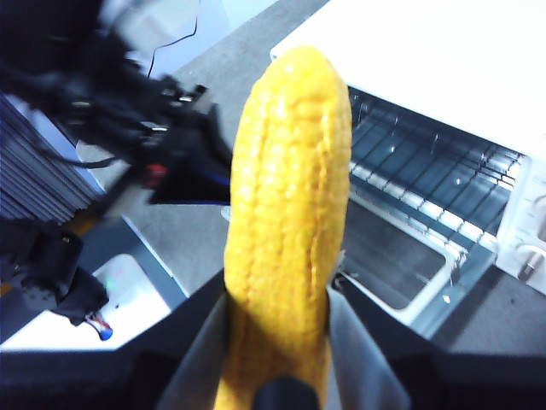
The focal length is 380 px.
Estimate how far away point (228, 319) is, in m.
0.11
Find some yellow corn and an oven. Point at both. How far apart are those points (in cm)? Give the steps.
Yellow corn: at (290, 189), depth ≈ 10.1 cm
Oven: at (444, 69), depth ≈ 36.1 cm
Gap across the image ≈ 19.3 cm
Depth gap = 36.1 - 10.1 = 26.0 cm
Distance = √(gap across the image² + depth gap²) = √(19.3² + 26.0²) = 32.4 cm
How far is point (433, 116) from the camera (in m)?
0.34
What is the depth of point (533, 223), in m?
0.33
